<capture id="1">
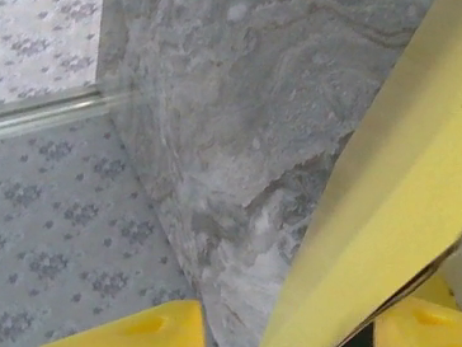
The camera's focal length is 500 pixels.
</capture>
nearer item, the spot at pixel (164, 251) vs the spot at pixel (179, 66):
The spot at pixel (179, 66)
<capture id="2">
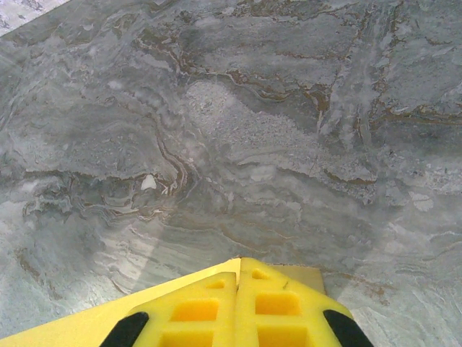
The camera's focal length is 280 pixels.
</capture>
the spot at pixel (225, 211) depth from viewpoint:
26.4 cm
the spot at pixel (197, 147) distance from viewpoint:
30.2 cm
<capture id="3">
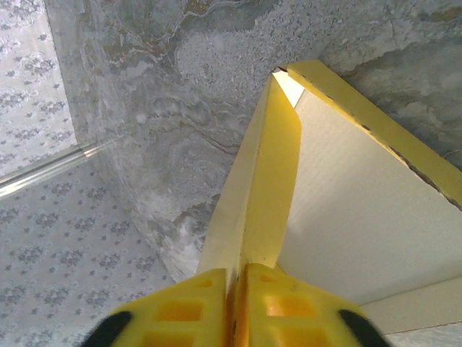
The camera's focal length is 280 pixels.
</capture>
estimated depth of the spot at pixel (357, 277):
20.2 cm
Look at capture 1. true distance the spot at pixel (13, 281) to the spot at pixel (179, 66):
39.5 cm
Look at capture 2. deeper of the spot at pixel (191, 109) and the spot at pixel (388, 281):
The spot at pixel (191, 109)
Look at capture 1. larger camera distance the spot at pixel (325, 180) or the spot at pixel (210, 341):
The spot at pixel (210, 341)
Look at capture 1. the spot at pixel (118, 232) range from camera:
78.0 cm
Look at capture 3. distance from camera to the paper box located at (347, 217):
18.4 cm
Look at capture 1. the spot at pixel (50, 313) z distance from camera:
70.7 cm
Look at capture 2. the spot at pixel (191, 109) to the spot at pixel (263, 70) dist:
9.1 cm
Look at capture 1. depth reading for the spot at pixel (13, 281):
71.3 cm
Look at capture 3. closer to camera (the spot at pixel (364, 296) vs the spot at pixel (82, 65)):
The spot at pixel (364, 296)
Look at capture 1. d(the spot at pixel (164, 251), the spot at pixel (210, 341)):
14.9 cm
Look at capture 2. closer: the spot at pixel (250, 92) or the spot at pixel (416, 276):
The spot at pixel (416, 276)
